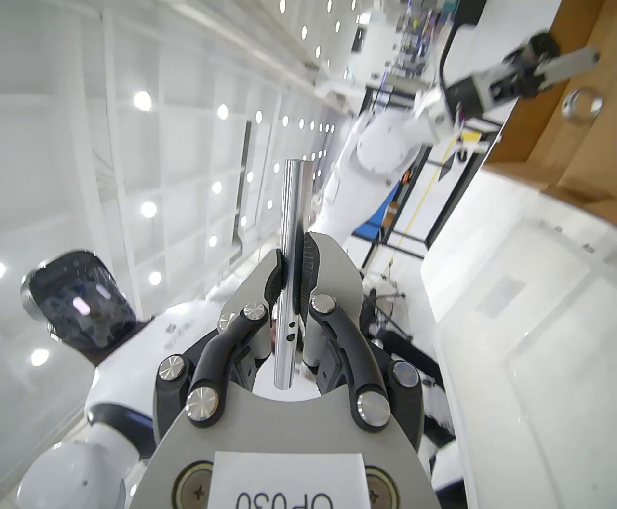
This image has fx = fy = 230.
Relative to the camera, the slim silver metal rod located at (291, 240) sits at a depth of 12 centimeters.
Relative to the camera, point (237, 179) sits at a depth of 422 centimeters.
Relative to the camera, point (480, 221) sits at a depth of 48 centimeters.
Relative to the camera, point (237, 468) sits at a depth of 5 centimeters.
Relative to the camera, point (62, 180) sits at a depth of 200 centimeters.
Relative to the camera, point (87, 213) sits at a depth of 226 centimeters.
